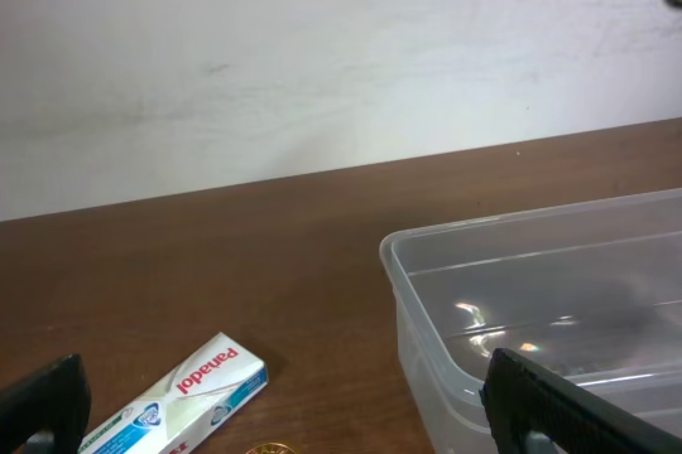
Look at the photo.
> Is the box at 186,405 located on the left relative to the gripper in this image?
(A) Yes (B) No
A
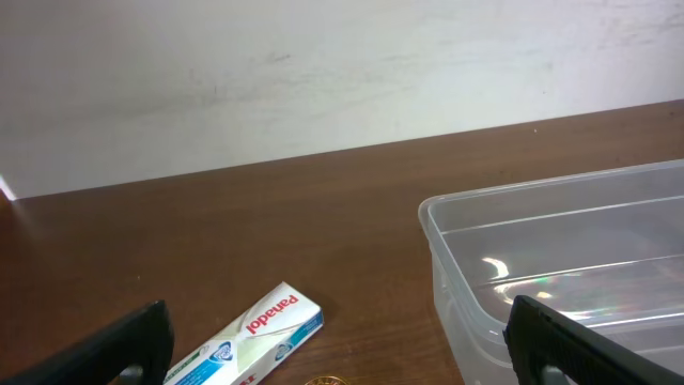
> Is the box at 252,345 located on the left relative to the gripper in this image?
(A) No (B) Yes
B
